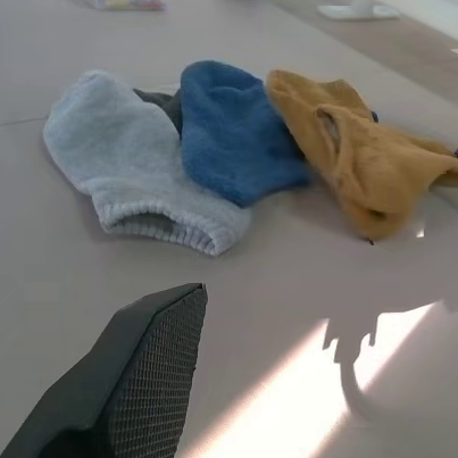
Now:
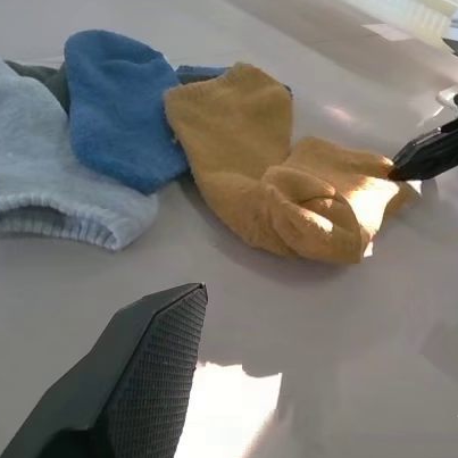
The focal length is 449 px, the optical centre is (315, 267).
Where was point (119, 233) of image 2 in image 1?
[218, 240]
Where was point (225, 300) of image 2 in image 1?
[307, 307]
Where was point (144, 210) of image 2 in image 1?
[240, 221]
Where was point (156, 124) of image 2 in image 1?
[253, 144]
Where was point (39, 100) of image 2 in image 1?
[158, 122]
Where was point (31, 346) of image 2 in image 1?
hidden
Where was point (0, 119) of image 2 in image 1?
[127, 139]
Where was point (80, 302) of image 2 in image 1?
hidden
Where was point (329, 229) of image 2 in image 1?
moved
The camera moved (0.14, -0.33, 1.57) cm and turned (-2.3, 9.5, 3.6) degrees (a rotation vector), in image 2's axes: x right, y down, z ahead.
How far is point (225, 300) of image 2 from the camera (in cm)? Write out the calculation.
Same point in image 1: (307, 307)
Lens distortion: small
Corrected for the turn = (307, 307) rotated by (2.3, -9.5, -3.6) degrees = (234, 292)
Parallax in x = 234 - 225 = 9 px, too small to triangulate
Depth by eye ≈ 21.6 cm
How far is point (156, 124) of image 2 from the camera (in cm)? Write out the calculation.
Same point in image 1: (253, 144)
Lens distortion: small
Corrected for the turn = (253, 144) rotated by (2.3, -9.5, -3.6) degrees = (165, 126)
Parallax in x = 165 - 156 = 9 px, too small to triangulate
Depth by eye ≈ 28.7 cm
